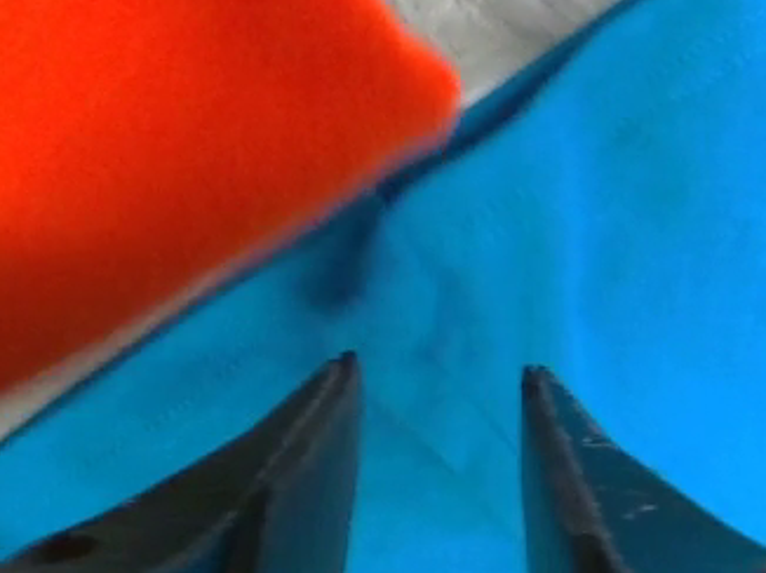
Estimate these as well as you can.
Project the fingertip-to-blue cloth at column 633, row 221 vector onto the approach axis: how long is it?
5.7 cm

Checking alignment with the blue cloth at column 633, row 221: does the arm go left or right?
Right

